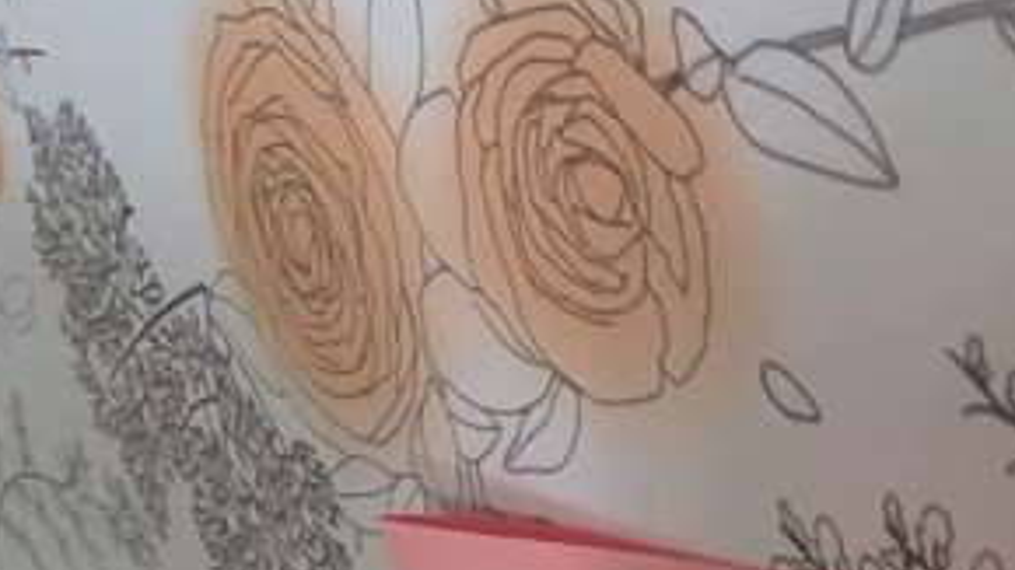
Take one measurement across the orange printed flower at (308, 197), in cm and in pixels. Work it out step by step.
True size ≈ 3.8 cm
Edges: (257, 13), (376, 441)
Apparent size = √((376 - 257)² + (441 - 13)²) = 444 px
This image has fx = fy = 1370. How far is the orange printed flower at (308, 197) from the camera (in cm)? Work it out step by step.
Distance from the camera = focal length × true size / apparent size = 1370 × 3.8 / 444 = 11.7 cm
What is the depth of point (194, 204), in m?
0.137
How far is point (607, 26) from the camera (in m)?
0.079
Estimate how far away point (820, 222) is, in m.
0.071
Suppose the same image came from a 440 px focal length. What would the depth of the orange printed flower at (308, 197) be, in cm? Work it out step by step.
Distance from the camera = focal length × true size / apparent size = 440 × 3.8 / 444 = 3.8 cm
